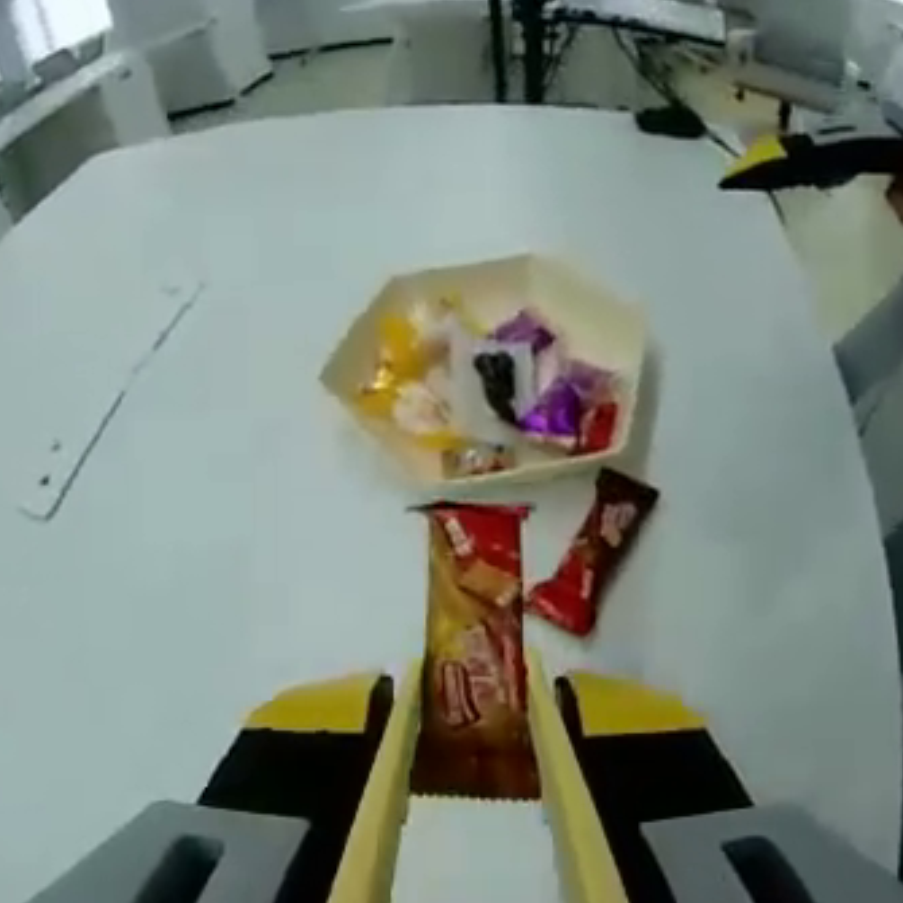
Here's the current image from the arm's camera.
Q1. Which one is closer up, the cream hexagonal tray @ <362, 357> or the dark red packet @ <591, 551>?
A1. the dark red packet

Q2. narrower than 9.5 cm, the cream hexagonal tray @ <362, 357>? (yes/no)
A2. no

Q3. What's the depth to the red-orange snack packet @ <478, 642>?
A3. 5.4 in

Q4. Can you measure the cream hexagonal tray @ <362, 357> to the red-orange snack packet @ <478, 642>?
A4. 11.2 in

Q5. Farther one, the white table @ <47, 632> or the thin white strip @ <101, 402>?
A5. the thin white strip

